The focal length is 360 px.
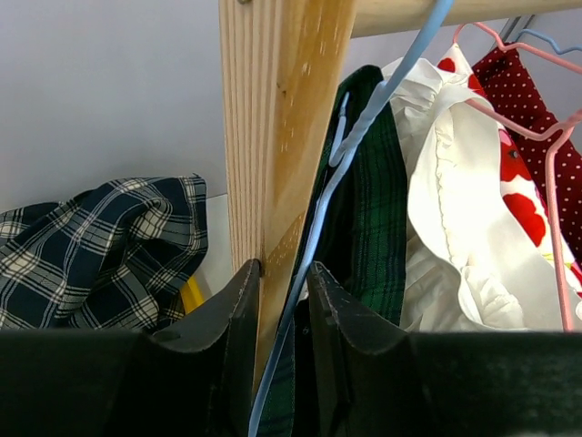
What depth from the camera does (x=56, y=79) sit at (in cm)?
41.6

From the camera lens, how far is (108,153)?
532 mm

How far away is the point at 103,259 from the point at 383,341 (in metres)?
0.451

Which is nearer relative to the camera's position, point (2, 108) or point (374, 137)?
point (374, 137)

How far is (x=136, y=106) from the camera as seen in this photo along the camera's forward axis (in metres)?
0.488

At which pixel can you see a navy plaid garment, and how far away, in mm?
[101,256], 420 mm

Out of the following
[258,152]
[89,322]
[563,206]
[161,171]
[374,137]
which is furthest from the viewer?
[161,171]

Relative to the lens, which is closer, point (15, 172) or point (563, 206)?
point (563, 206)

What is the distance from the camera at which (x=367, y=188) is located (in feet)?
0.904

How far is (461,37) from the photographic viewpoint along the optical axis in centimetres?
65.3

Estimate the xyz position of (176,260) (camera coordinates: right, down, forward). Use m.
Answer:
(-0.175, 0.059, 0.537)

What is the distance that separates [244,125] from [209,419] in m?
0.091

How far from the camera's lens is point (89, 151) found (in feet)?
1.690

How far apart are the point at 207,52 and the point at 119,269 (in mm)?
326

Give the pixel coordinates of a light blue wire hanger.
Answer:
[364, 127]

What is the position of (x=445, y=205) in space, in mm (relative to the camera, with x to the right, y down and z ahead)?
(117, -13, 271)

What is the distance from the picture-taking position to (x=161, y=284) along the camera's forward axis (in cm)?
54.9

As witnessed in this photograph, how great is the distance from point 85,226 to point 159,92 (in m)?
0.204

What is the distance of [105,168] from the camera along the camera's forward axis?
0.553m
